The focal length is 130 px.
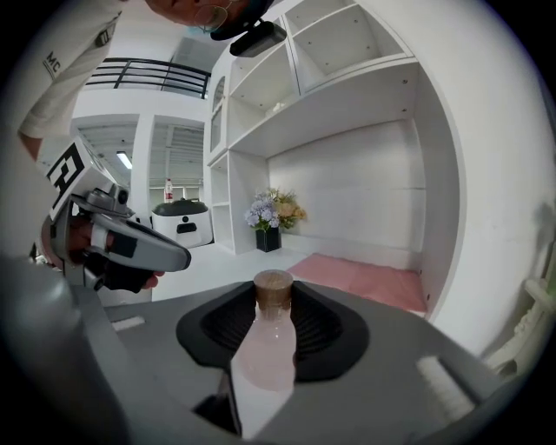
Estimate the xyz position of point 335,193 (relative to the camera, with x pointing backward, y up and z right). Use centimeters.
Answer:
(-44.5, 10.1, 20.6)

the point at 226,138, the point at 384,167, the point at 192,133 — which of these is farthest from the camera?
the point at 192,133

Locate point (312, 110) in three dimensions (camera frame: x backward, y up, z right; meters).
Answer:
(-0.302, 0.315, 0.096)

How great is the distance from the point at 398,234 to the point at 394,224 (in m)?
0.031

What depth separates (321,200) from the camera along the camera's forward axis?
19.11 inches

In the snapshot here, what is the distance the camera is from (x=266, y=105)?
463mm

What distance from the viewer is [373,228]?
36.8 cm

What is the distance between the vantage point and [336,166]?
42.7 cm

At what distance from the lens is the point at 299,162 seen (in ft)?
1.744

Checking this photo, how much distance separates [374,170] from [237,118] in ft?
1.889

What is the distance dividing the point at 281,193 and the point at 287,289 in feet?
1.846

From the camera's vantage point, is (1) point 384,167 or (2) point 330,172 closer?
(1) point 384,167

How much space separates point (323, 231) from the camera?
19.42 inches

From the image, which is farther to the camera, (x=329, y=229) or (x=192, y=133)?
(x=192, y=133)

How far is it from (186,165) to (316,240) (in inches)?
102.07

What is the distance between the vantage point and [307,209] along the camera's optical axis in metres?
0.536

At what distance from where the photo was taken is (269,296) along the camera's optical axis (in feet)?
0.283

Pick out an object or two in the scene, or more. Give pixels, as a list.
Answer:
- container (267, 343)
